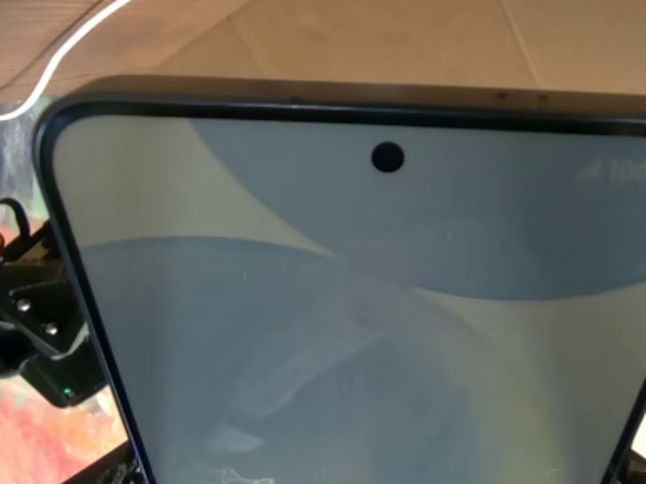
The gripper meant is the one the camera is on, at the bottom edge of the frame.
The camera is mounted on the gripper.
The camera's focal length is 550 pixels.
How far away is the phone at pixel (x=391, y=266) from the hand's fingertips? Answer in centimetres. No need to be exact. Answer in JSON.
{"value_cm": 5}
